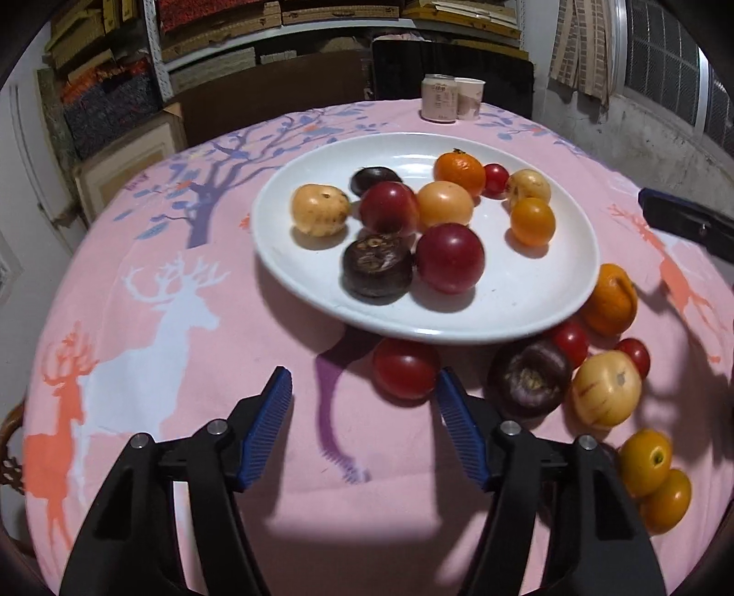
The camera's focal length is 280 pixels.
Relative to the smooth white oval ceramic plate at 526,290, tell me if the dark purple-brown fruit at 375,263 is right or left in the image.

Left

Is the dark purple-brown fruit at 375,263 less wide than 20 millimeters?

No

